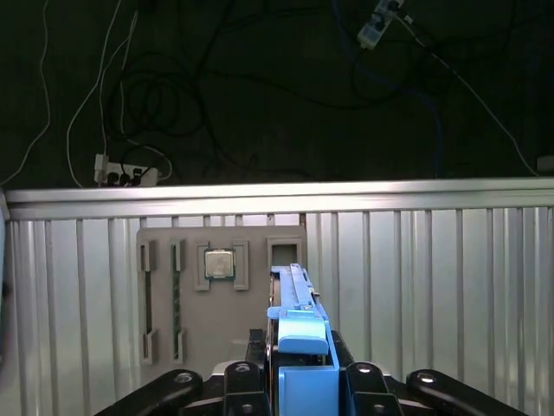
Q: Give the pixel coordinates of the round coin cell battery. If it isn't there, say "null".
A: null
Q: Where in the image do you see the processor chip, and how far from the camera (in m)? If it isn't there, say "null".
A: (218, 263), 0.41 m
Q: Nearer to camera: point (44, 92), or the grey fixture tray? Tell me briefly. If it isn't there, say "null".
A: The grey fixture tray.
